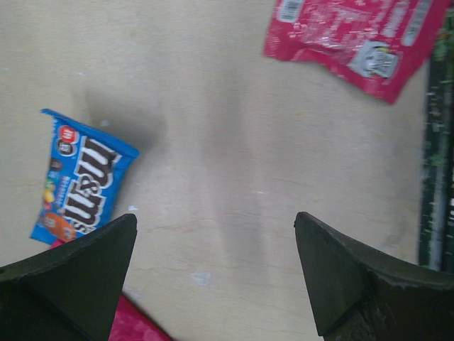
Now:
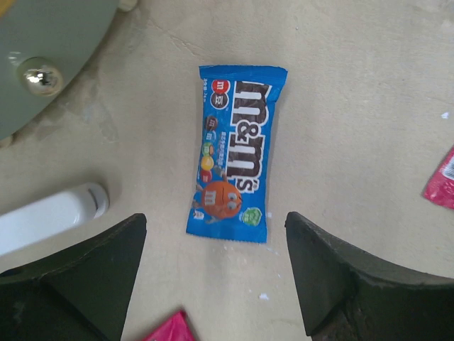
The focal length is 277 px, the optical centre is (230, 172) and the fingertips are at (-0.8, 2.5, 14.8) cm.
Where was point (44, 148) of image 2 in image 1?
out of view
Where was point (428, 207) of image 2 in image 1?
[275, 67]
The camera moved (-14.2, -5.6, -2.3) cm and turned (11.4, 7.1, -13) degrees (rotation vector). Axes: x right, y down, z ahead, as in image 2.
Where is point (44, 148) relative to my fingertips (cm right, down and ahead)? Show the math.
In image 1: out of view, so can't triangulate
Depth by eye ≈ 23.4 cm
Right of the camera ≈ -16.0 cm
Down from the camera ≈ -2.1 cm
From the fingertips = (right, down, depth) - fingertips = (-16.0, -2.1, 23.4) - (-0.8, 2.5, 14.8) = (-15.2, -4.6, 8.6) cm
Between the fingers? no
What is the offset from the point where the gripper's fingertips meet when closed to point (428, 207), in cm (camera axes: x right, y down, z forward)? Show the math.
In image 1: (275, 67)
Lens distortion: small
Corrected for the turn = (275, 67) rotated by (-11.4, -7.1, 13) degrees = (254, 135)
Disparity in x = 254 - 428 = -174 px
Pixels from centre = 254 - 230 = 24 px
Depth = (focal length × move right - pixels from centre × move ahead) / disparity = (277 × (-14.2) - 24 × (-2.3)) / (-174) = (-3933.4 - (-55.2)) / (-174) = -3878.2 / (-174) = 22.3 cm
Right of the camera ≈ 16.2 cm
Down from the camera ≈ 2.8 cm
From the fingertips = (right, down, depth) - fingertips = (16.2, 2.8, 22.3) - (-0.8, 2.5, 14.8) = (17.0, 0.3, 7.5) cm
Between the fingers? no
